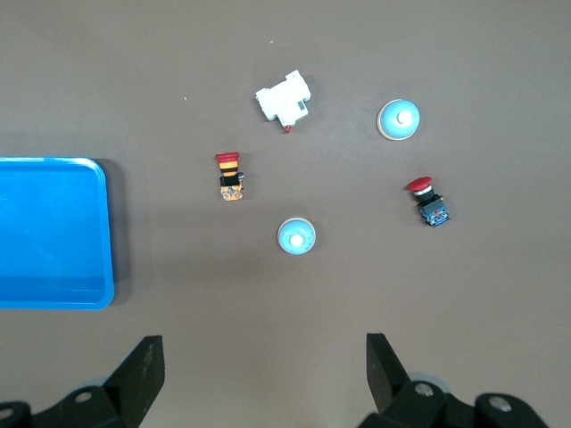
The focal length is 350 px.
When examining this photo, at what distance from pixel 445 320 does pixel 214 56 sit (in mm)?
600

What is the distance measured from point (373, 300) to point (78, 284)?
530mm

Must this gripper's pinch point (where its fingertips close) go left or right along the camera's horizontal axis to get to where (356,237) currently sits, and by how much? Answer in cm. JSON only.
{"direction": "right", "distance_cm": 12.9}

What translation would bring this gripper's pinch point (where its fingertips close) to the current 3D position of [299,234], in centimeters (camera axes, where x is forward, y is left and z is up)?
(39.5, -3.0, 3.0)

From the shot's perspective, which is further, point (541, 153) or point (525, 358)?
point (525, 358)

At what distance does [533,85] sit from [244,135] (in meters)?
0.47

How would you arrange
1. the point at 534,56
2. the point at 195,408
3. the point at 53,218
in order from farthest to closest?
the point at 195,408, the point at 53,218, the point at 534,56

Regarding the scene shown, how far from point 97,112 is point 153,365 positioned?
0.56 m

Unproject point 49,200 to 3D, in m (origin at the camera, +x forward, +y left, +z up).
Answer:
(0.596, 0.415, 0.027)

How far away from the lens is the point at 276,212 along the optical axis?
1.941 feet

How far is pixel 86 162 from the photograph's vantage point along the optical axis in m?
0.55

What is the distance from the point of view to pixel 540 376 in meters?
0.62

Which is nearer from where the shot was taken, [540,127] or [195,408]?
[540,127]

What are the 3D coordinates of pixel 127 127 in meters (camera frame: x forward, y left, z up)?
(0.576, 0.269, 0.148)

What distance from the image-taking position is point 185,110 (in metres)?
0.57

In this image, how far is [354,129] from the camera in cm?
56.6

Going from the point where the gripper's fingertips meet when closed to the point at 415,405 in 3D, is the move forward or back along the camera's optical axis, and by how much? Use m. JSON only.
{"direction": "back", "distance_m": 0.067}

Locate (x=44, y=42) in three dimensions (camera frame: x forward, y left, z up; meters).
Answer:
(0.559, 0.398, 0.283)

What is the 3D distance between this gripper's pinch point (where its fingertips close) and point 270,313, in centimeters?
47.1

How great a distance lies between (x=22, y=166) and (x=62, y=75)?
0.550 feet

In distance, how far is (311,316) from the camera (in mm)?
618

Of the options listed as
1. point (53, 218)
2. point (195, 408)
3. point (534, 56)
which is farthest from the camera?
point (195, 408)

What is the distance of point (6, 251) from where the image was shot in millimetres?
613

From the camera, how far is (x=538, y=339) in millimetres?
610

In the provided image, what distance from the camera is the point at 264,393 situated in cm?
64.5

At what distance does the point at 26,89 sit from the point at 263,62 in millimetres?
400
